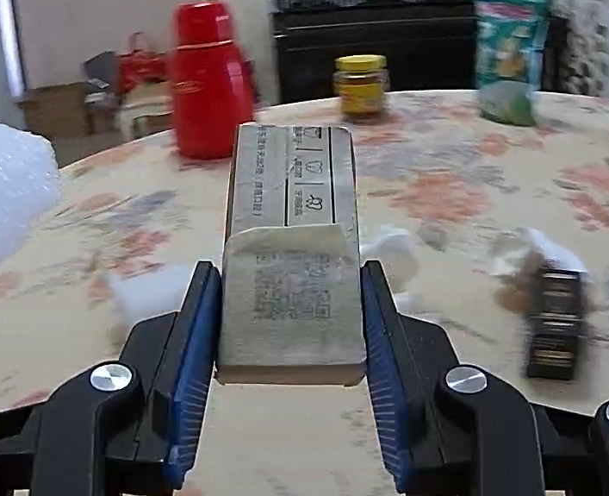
What depth does the camera see the surface at <464, 456> at?
Answer:
About 71 mm.
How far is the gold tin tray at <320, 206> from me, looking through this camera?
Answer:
Gold tin tray not visible.
Which would the camera see as farther away: the surface at <78, 59> or the surface at <273, 366>?
Answer:
The surface at <78, 59>.
Find a carton. Give the pixel, then the depth in mm.
Answer:
<292, 259>, 109 mm
